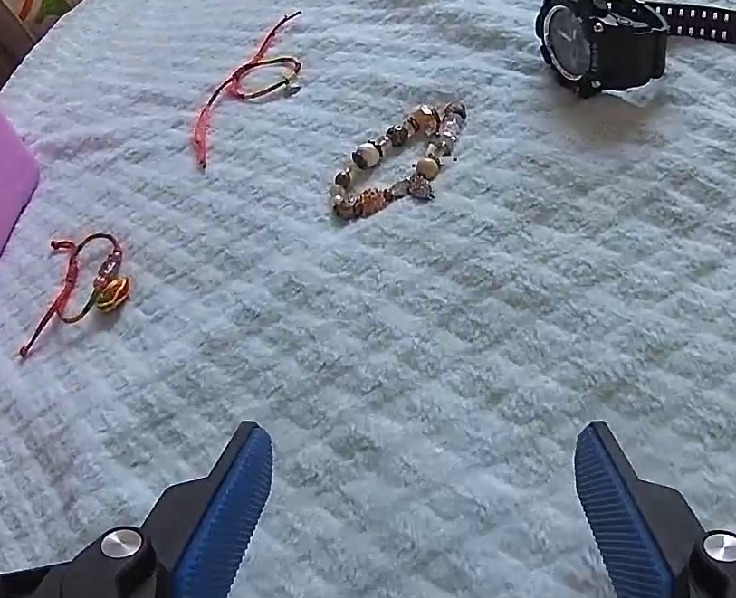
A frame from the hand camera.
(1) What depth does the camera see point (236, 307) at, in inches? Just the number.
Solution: 9.3
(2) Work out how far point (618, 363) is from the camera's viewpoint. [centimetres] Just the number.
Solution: 16.7
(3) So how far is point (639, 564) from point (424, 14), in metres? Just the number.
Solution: 0.344
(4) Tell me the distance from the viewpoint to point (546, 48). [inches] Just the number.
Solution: 10.1
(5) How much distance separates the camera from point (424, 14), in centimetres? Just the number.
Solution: 33.0
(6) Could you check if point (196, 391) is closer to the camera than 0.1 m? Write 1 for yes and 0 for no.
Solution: 0
